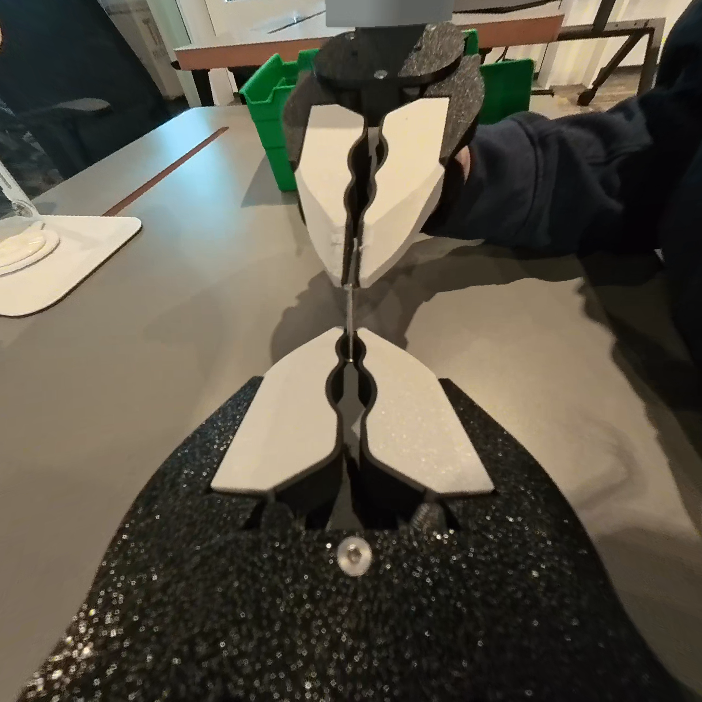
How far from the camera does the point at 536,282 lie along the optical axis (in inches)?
9.39

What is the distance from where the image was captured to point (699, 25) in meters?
0.171

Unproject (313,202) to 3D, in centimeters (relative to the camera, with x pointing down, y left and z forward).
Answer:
(-5.9, 1.5, 11.8)

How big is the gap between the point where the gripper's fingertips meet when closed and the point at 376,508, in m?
0.090

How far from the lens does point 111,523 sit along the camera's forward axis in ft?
0.507

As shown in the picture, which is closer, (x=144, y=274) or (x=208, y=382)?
(x=208, y=382)

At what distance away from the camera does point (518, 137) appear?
0.206 m

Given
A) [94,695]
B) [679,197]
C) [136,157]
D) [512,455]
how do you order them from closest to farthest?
[94,695], [512,455], [679,197], [136,157]

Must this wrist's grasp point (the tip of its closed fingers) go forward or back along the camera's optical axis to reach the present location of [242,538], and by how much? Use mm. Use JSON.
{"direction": "back", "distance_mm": 92}

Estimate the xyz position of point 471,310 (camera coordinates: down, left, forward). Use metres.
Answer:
(-0.031, -0.093, 0.226)

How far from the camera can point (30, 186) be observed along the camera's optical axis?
2230 millimetres

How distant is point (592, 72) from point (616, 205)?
3910mm

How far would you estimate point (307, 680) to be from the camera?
38mm

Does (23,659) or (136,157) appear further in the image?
(136,157)

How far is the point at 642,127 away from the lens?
0.658ft

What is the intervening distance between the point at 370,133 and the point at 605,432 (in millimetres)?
204

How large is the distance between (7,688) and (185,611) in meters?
0.169

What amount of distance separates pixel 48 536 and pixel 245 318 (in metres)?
0.167

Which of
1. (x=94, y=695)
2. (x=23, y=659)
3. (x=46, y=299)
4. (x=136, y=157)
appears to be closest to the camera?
(x=94, y=695)

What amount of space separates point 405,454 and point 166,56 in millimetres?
4806

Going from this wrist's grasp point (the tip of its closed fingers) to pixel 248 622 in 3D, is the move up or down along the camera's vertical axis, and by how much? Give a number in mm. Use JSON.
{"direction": "down", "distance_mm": 48}

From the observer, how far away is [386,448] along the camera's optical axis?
73 mm

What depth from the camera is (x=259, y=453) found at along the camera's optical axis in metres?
0.071

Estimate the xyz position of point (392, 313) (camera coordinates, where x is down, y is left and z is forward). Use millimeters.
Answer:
(-29, -32, 231)

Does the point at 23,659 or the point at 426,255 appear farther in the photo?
the point at 426,255

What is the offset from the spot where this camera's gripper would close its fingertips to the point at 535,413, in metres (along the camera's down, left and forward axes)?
(0.046, -0.107, 0.028)

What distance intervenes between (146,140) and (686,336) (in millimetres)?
825
